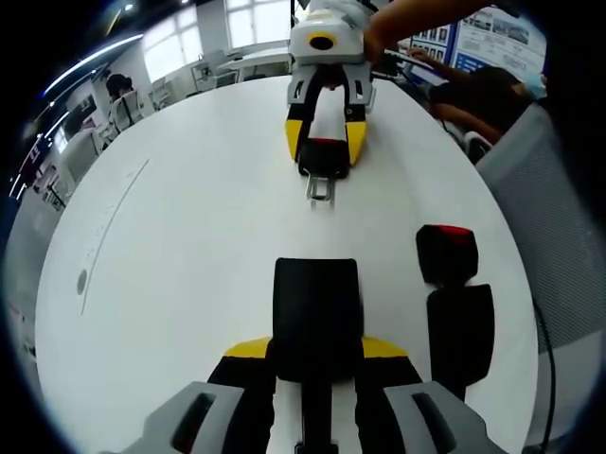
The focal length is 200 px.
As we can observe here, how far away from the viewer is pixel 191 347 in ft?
0.380

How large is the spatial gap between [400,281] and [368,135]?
0.673 ft

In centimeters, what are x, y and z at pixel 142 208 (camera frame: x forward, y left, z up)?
(19.1, 22.2, 4.5)

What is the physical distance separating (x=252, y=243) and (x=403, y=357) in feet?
0.443

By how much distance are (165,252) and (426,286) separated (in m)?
0.235

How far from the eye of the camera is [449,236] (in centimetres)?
12.4

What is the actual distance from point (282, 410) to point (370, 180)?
216 millimetres

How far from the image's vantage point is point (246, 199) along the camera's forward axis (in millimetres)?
184

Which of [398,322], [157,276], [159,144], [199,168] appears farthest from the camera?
[159,144]

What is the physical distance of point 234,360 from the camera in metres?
0.075

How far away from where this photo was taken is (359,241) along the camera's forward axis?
15.8cm

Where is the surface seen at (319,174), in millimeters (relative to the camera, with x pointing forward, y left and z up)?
(181, -8, 64)

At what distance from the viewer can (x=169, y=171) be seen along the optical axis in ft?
0.734

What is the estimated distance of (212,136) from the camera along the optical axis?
26.1cm

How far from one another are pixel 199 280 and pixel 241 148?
0.584ft

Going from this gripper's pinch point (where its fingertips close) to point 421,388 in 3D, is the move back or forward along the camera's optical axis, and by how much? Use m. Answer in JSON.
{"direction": "back", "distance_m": 0.065}

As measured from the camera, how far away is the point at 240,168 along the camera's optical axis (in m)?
0.210

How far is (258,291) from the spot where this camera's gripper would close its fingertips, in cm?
5.4

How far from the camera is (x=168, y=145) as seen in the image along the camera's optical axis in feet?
0.892

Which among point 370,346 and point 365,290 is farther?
point 365,290

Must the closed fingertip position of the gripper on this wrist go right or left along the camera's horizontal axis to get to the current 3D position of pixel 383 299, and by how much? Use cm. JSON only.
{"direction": "right", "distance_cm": 4.8}

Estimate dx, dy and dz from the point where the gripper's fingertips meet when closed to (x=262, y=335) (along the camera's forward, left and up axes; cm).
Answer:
(0.8, 3.7, -0.5)

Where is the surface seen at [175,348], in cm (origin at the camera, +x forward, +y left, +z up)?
(11.4, 10.7, -8.3)

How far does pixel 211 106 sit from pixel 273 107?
193 millimetres

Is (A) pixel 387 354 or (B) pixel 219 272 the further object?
(B) pixel 219 272

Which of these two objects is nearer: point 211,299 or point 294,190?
point 211,299

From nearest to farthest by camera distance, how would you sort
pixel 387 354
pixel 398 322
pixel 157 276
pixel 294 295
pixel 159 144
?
pixel 387 354 → pixel 294 295 → pixel 398 322 → pixel 157 276 → pixel 159 144
